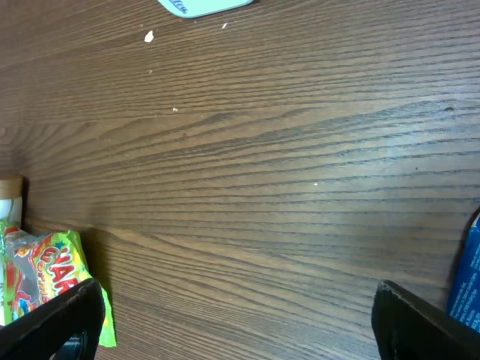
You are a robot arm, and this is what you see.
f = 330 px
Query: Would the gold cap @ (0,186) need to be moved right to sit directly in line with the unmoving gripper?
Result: Yes.
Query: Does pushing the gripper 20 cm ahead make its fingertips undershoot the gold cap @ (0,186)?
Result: Yes.
